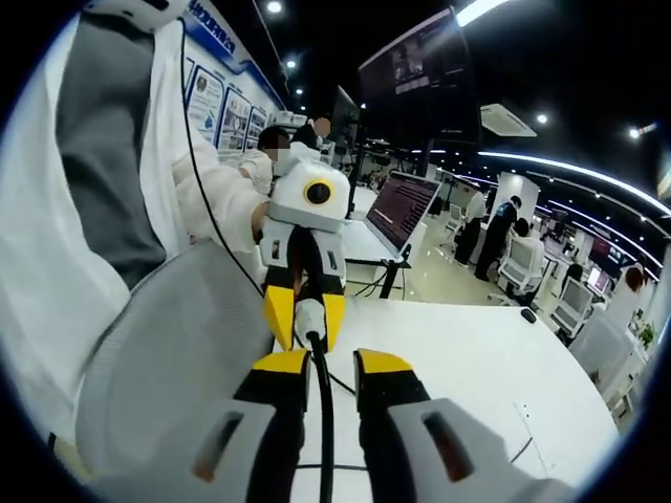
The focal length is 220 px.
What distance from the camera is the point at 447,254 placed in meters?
4.00

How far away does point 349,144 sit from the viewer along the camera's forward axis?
1.50 meters

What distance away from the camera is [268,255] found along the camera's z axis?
0.609ft

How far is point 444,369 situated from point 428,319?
0.21 metres

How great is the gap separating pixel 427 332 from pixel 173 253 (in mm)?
620

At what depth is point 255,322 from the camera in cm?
40.5

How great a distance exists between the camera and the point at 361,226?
0.83 metres

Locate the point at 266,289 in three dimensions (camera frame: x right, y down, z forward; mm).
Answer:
(-51, 28, 161)

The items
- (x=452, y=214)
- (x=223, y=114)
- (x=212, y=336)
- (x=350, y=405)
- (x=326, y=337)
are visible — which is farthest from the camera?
(x=452, y=214)

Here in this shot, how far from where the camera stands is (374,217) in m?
0.82

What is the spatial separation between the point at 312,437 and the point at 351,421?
0.07 meters

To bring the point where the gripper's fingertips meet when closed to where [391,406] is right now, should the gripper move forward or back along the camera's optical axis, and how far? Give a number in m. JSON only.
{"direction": "back", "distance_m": 0.065}

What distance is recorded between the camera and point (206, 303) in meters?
0.28

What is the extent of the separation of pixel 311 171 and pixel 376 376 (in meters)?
0.17

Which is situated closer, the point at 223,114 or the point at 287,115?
the point at 223,114

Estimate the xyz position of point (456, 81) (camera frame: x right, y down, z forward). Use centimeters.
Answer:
(27.2, -38.2, 32.2)

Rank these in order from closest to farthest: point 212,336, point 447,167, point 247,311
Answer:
point 212,336 → point 247,311 → point 447,167

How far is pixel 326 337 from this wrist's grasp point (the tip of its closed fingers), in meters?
0.03

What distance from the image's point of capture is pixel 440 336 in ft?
1.79

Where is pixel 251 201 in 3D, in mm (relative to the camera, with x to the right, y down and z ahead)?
(-113, -70, 280)

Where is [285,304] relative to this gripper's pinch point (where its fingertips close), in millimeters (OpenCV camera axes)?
(-40, -24, 31)

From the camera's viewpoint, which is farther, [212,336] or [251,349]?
[251,349]

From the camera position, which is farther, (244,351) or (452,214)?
(452,214)

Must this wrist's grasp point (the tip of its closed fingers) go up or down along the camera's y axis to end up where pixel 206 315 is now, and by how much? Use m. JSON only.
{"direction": "down", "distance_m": 0.031}

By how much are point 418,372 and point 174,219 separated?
556mm

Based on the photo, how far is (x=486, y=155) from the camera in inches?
172.14

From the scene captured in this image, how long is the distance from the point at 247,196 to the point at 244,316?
0.730 feet
